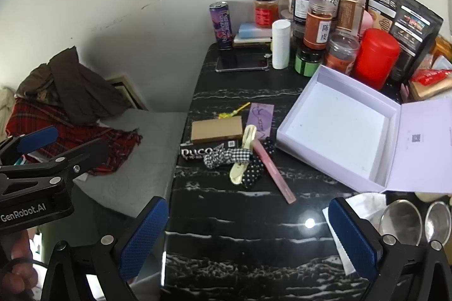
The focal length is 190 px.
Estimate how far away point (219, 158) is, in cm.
34.3
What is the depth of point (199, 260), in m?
0.281
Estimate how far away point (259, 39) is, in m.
0.524
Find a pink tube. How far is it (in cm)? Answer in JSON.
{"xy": [284, 189], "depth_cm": 32.1}
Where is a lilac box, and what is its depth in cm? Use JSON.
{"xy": [374, 143], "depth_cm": 36.0}
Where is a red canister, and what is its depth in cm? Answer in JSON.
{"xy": [379, 51], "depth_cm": 33.1}
